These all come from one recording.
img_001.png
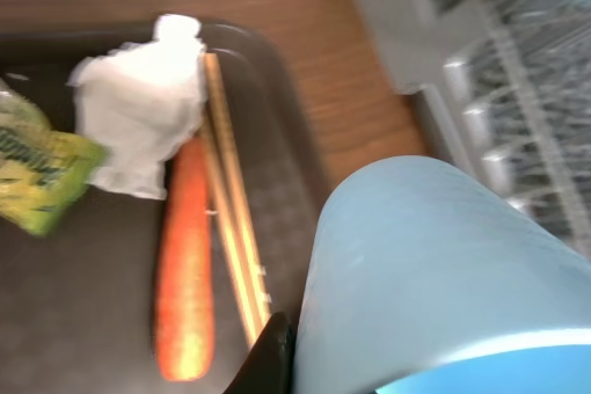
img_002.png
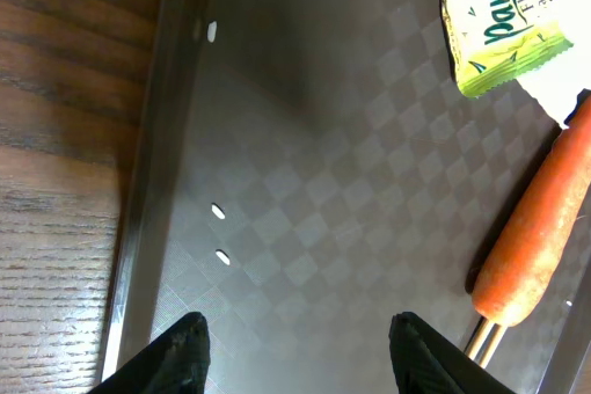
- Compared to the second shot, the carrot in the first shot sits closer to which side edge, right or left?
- Left.
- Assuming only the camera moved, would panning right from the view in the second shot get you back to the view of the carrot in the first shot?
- Yes.
